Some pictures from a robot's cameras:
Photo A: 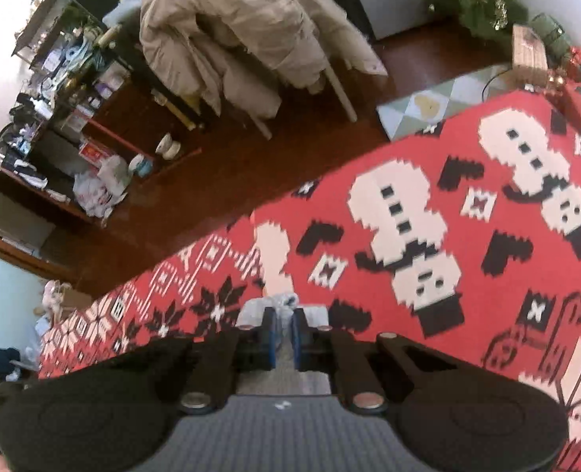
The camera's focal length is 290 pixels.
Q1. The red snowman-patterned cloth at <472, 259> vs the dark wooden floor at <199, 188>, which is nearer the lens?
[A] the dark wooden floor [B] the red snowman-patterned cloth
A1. [B] the red snowman-patterned cloth

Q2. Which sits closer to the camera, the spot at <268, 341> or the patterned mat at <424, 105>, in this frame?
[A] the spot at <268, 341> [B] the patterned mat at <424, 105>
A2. [A] the spot at <268, 341>

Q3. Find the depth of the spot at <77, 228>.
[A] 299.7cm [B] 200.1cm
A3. [B] 200.1cm

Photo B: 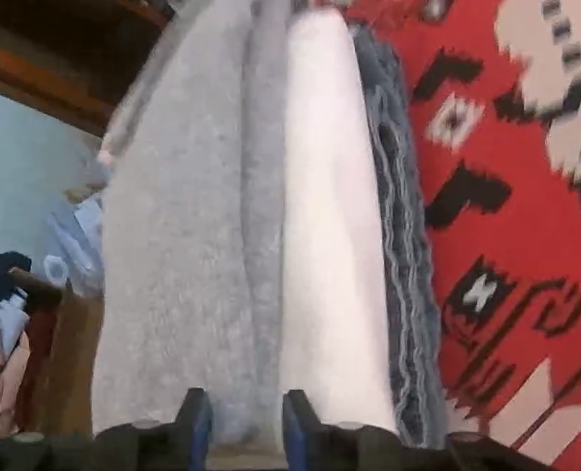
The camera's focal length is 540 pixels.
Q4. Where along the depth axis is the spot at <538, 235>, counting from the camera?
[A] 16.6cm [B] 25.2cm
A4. [A] 16.6cm

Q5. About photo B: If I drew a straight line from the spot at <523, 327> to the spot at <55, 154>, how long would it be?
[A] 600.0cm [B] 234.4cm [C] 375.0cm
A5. [B] 234.4cm

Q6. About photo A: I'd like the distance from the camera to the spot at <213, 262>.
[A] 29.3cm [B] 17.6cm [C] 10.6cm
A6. [A] 29.3cm

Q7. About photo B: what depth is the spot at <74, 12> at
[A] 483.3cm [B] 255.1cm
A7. [B] 255.1cm

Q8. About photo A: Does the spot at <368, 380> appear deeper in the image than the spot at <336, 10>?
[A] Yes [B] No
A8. [B] No

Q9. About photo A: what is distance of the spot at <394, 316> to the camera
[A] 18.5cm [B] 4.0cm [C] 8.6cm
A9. [A] 18.5cm

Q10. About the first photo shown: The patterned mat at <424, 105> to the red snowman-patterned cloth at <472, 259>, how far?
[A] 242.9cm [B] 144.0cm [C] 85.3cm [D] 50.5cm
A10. [C] 85.3cm

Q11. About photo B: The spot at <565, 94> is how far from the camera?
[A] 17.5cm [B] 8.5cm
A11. [A] 17.5cm

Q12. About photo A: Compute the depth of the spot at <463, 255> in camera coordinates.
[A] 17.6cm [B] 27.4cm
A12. [A] 17.6cm

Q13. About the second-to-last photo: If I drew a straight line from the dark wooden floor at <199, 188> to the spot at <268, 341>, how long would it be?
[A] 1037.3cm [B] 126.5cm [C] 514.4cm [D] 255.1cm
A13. [B] 126.5cm

